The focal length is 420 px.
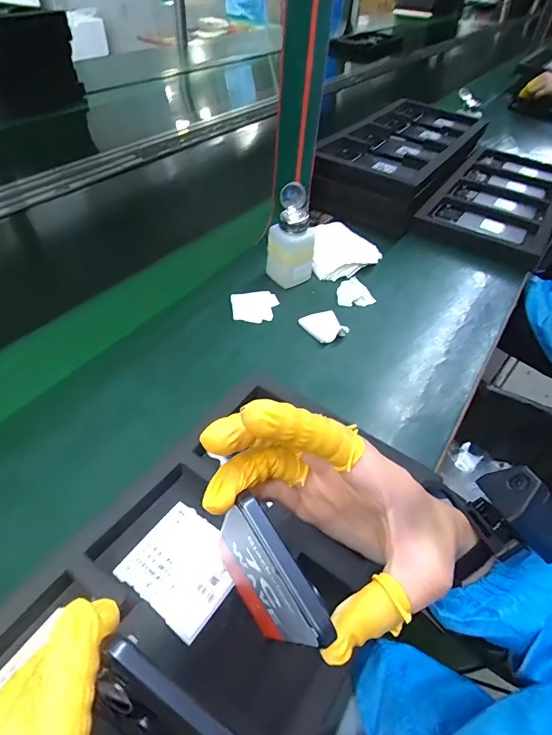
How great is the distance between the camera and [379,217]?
722 millimetres

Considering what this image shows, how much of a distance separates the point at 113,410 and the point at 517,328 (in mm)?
829

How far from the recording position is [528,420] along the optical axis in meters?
0.70

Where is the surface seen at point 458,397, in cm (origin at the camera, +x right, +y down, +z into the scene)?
(21.3, 3.5, 49.4)

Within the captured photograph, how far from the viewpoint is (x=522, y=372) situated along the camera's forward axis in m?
1.36

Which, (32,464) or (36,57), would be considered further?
(36,57)

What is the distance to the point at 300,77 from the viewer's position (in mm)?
521

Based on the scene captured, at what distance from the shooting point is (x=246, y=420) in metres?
0.18

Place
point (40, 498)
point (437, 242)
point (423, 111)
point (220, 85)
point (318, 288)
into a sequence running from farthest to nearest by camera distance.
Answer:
point (220, 85) > point (423, 111) > point (437, 242) > point (318, 288) > point (40, 498)

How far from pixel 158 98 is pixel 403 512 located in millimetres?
2733

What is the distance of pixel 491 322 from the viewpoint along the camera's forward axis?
587 millimetres

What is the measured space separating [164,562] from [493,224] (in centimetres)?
74.6

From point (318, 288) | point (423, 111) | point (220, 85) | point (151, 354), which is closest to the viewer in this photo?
point (151, 354)

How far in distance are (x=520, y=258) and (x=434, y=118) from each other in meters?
0.46

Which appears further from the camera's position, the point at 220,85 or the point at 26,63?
the point at 220,85

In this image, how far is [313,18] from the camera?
1.572ft

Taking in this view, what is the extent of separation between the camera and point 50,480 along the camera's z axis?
0.40m

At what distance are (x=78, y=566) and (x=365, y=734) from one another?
1.034 ft

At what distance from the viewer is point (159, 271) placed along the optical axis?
70.3 centimetres

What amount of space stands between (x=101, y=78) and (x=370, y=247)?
2.04 m

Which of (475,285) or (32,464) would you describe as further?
(475,285)

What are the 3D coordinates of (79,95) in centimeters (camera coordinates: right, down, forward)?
(-52.6, -72.9, 113.0)

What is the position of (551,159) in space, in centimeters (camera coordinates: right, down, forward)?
(76.3, -57.8, 116.9)
